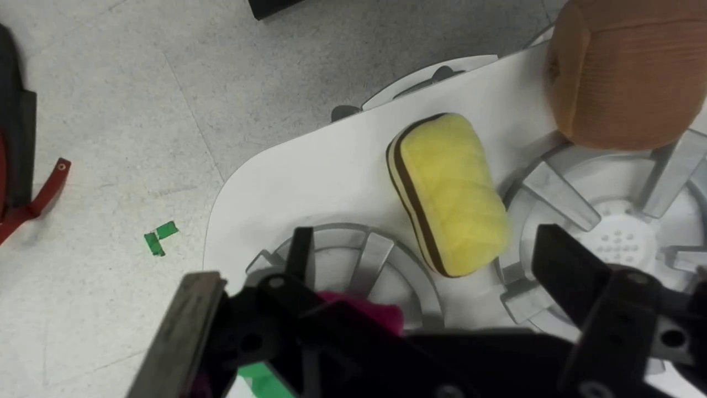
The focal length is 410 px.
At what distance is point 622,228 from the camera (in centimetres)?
23.6

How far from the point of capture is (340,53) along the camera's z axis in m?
0.698

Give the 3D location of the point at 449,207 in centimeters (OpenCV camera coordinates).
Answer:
(4.9, 0.4, 21.2)

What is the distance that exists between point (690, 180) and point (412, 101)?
0.534ft

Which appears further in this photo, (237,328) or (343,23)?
(343,23)

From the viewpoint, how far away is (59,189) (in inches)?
31.51

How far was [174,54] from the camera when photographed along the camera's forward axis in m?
0.739

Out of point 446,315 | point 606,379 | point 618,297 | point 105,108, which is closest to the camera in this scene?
point 606,379

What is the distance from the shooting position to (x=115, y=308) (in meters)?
0.835

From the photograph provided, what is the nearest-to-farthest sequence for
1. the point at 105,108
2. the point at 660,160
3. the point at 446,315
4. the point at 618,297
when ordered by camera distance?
the point at 618,297 < the point at 660,160 < the point at 446,315 < the point at 105,108

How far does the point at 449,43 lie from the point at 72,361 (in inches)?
39.00

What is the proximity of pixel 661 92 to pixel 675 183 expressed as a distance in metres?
0.074

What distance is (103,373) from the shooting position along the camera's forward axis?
86.3 centimetres

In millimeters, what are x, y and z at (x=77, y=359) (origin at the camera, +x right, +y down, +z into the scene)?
(-591, 338, 865)

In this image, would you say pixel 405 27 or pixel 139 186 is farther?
pixel 139 186

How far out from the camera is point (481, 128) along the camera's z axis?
25.4 centimetres

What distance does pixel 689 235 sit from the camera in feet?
0.780

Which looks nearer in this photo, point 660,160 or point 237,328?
point 237,328

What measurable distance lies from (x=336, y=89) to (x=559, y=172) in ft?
1.730

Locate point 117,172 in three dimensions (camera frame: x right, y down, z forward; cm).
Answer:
(-46.0, -5.5, 78.7)

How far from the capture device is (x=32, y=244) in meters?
0.834

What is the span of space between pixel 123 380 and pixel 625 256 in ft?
3.163

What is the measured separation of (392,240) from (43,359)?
987 mm
